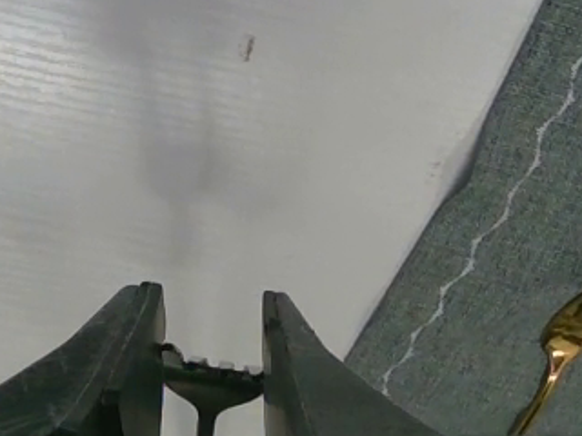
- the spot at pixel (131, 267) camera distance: 9.0 inches
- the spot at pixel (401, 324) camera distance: 10.2 inches
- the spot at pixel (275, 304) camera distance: 5.2 inches
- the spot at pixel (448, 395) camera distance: 11.4 inches
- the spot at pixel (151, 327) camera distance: 4.9 inches
